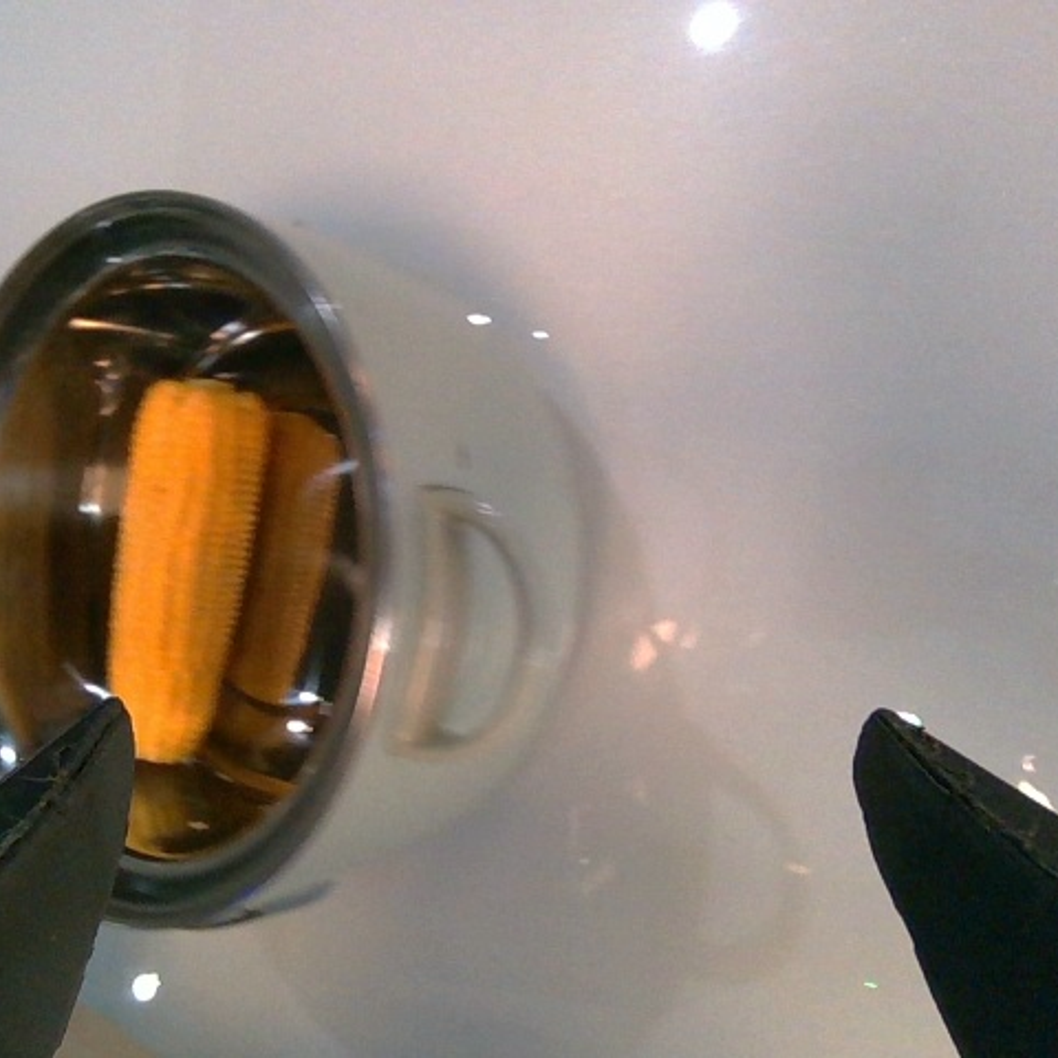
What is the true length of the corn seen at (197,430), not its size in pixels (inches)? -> Approx. 5.6 inches
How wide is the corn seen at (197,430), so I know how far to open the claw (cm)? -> Approx. 4.5 centimetres
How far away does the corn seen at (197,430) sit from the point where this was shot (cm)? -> Approx. 30.0 centimetres
